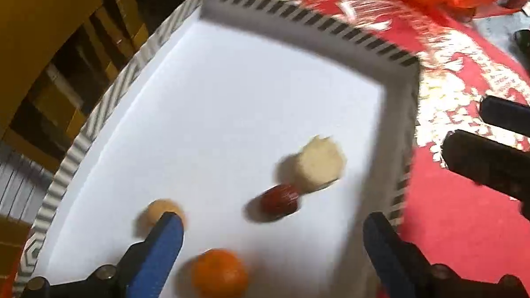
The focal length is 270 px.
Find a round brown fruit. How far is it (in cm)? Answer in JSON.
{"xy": [277, 202], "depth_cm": 17.5}
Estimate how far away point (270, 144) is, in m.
0.21
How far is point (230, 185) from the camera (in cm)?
19.2
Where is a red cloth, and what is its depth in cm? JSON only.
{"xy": [467, 226], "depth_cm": 19.3}
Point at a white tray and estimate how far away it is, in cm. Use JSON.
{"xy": [255, 76], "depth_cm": 23.3}
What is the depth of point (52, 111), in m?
0.51
